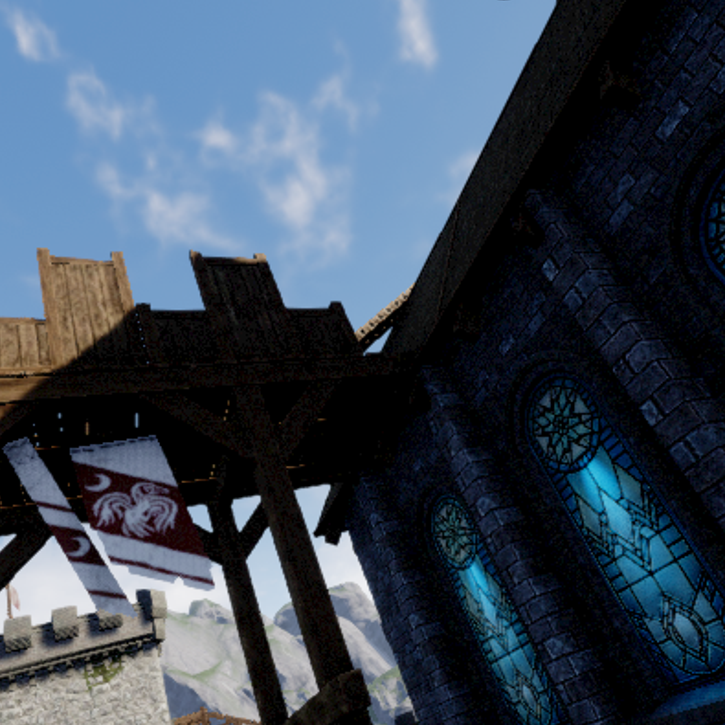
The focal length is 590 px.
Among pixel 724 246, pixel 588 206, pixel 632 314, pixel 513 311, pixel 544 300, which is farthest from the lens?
pixel 513 311

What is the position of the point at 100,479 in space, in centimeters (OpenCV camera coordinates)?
(-325, 149, 713)

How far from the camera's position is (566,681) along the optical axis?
6417 millimetres

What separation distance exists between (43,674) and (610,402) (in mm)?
38195

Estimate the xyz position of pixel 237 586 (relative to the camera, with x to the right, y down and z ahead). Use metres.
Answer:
(-1.96, 3.55, 8.80)

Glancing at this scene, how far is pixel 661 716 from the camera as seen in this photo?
5.62m

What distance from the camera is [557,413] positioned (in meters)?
7.19

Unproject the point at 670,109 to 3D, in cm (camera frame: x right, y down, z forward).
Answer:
(285, -228, 585)

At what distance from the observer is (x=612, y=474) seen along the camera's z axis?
6.47 meters

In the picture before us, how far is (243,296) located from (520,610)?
5866mm

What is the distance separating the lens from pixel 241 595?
8724 millimetres

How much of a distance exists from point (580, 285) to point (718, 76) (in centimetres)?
198

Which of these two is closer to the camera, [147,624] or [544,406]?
[544,406]

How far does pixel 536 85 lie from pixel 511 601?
22.5 feet

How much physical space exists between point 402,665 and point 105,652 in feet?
101

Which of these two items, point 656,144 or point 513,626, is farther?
point 513,626

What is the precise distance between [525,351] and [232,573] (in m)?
5.57

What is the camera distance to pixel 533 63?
363 inches

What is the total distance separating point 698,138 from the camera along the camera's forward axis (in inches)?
221

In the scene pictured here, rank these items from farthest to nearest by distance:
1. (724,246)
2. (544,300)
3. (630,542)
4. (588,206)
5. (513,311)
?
(513,311) → (544,300) → (588,206) → (630,542) → (724,246)

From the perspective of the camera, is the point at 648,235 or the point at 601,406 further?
the point at 601,406

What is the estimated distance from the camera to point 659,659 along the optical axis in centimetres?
591

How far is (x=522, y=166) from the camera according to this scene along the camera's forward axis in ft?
23.4
